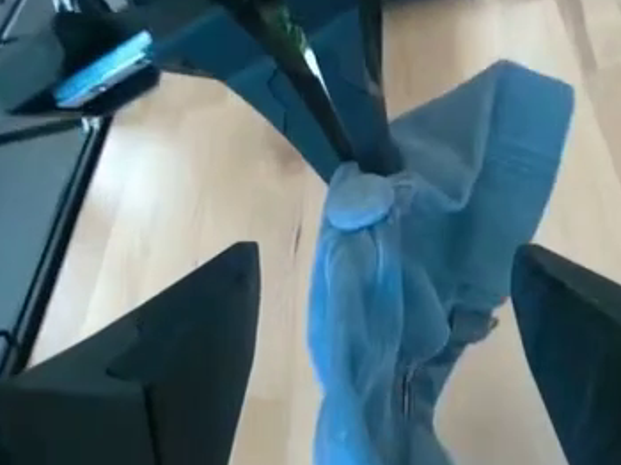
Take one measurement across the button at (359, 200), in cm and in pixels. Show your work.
Physical span ≈ 1.9 cm
Endpoints: (326, 212), (392, 190)
Span in the image = √((392 - 326)² + (212 - 190)²) = 70 px
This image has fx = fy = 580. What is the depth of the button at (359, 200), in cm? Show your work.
Distance from the camera = focal length · physical span / span in the image = 580 · 1.9 / 70 = 15.7 cm
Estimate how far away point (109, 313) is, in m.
0.474
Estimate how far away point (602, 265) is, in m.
0.368
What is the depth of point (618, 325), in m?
0.075
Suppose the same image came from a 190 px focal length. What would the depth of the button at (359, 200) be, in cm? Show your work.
Distance from the camera = focal length · physical span / span in the image = 190 · 1.9 / 70 = 5.2 cm
